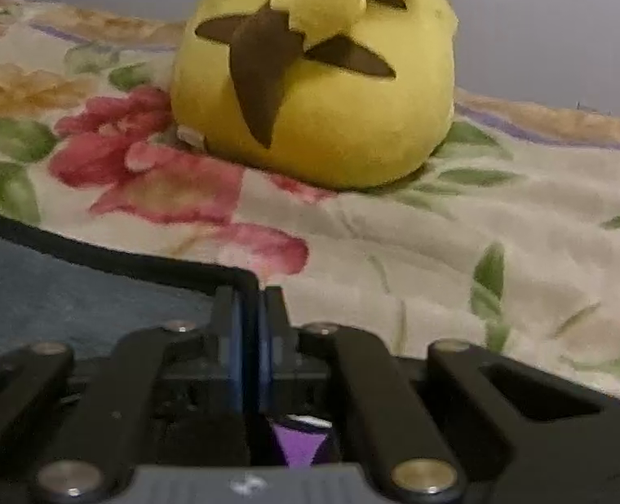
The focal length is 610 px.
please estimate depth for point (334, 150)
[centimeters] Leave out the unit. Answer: 43.5
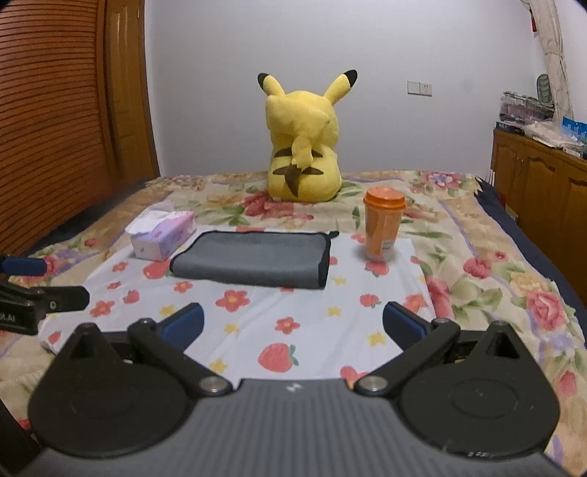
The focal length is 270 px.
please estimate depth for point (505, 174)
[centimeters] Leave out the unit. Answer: 133.6
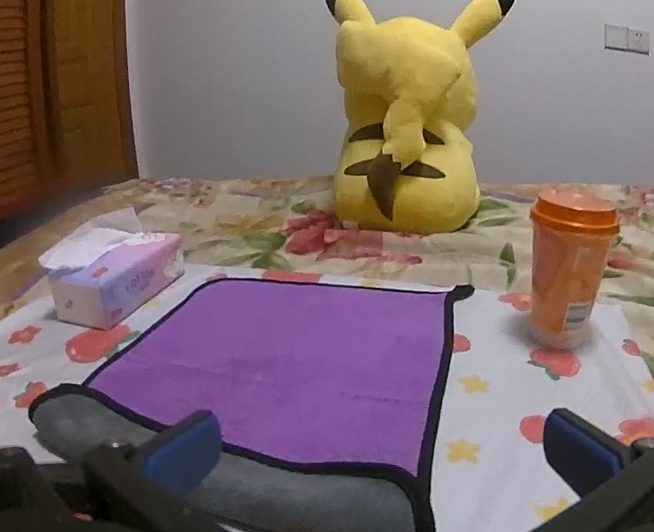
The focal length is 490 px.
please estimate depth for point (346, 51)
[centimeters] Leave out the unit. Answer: 70.4
